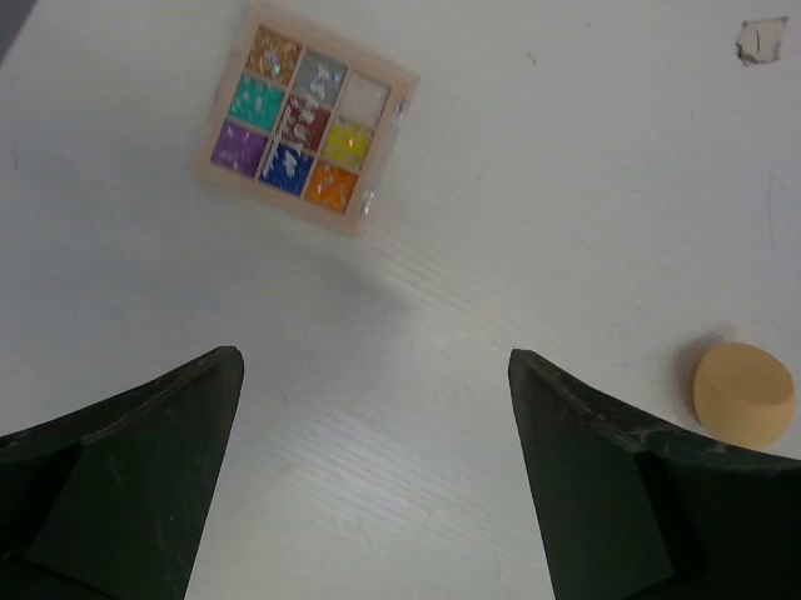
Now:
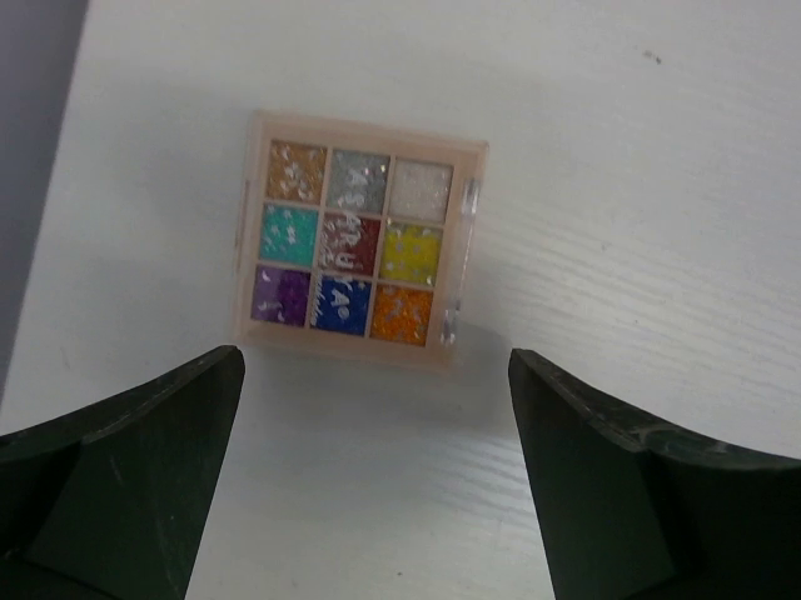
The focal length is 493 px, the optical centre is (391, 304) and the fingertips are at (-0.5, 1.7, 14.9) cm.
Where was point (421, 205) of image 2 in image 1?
[362, 110]
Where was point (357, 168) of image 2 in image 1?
[322, 67]
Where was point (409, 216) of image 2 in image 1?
[352, 116]
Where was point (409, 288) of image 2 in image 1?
[341, 168]
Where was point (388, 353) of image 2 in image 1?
[315, 213]
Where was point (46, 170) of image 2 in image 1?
out of view
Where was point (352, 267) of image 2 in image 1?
[304, 139]
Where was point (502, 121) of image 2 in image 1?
[431, 66]
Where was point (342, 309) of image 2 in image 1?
[289, 168]
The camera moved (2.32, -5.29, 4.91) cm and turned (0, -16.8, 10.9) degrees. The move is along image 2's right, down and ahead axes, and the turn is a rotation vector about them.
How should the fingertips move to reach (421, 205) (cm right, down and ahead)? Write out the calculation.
Same point in image 1: (362, 110)
Lens distortion: small
Corrected for the turn = (362, 110) rotated by (0, 16.8, -10.9) degrees = (470, 102)
Parallax in y = 102 - 205 = -103 px
Pixels from centre = 102 - 304 = -202 px
Depth = (focal length * move down - pixels from centre * move ahead) / parallax = (493 * (-5.29) - (-202) * 4.91) / (-103) = (-2607.97 - (-991.82)) / (-103) = -1616.15 / (-103) = 15.7 cm
Right of the camera = (x - centre x) * depth / focal length = (421 - 391) * 15.7 / 493 = 1.0 cm
Down from the camera = (y - centre y) * depth / focal length = (205 - 304) * 15.7 / 493 = -3.2 cm
Offset = (right, down, depth) - fingertips = (1.0, -3.2, 15.7) - (-0.5, 1.7, 14.9) = (1.5, -4.9, 0.8) cm
Would the fingertips close on that exact spot? no
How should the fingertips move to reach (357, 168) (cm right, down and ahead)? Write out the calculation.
Same point in image 1: (322, 67)
Lens distortion: small
Corrected for the turn = (322, 67) rotated by (0, 16.8, -10.9) degrees = (423, 73)
Parallax in y = 73 - 168 = -95 px
Pixels from centre = 73 - 304 = -231 px
Depth = (focal length * move down - pixels from centre * move ahead) / parallax = (493 * (-5.29) - (-231) * 4.91) / (-95) = (-2607.97 - (-1134.21)) / (-95) = -1473.76 / (-95) = 15.5 cm
Right of the camera = (x - centre x) * depth / focal length = (357 - 391) * 15.5 / 493 = -1.1 cm
Down from the camera = (y - centre y) * depth / focal length = (168 - 304) * 15.5 / 493 = -4.3 cm
Offset = (right, down, depth) - fingertips = (-1.1, -4.3, 15.5) - (-0.5, 1.7, 14.9) = (-0.6, -6.0, 0.6) cm
Would the fingertips close on that exact spot? no
